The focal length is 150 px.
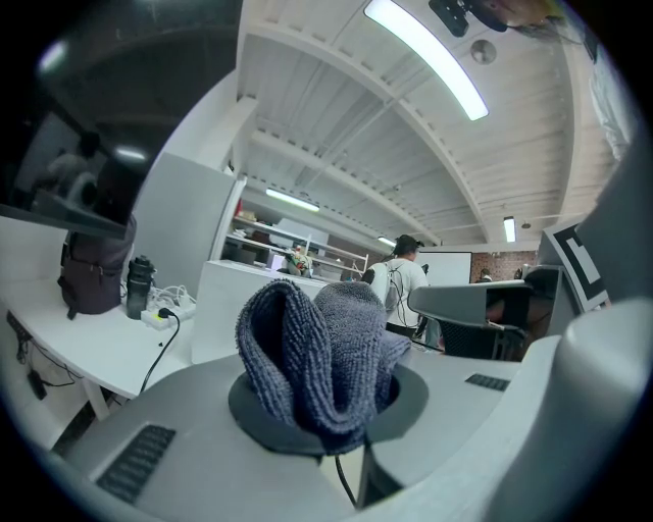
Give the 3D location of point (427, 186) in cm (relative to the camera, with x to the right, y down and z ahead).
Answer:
(180.9, -127.6, 226.6)

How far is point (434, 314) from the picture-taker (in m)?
0.10

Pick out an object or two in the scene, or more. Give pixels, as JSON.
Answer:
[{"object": "cloth", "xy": [320, 357]}]

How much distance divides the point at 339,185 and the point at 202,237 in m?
2.83

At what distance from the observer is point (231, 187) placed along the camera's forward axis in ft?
2.58

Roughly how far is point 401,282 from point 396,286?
5.0 centimetres

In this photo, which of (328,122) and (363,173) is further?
(363,173)

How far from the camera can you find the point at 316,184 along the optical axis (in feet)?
10.21

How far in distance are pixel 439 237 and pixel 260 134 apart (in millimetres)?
5107

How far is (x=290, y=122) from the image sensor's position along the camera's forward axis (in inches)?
65.57

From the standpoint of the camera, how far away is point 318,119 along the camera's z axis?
1.57 metres

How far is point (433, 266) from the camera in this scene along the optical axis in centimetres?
194.9

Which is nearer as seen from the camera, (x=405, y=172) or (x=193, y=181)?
(x=193, y=181)

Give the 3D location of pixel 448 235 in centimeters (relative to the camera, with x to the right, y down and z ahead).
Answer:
(358.6, -67.7, 371.1)

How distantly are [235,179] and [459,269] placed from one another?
101.25 inches

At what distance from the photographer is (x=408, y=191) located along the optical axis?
8.481 feet

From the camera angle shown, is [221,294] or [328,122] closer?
[221,294]

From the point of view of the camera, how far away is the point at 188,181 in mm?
636
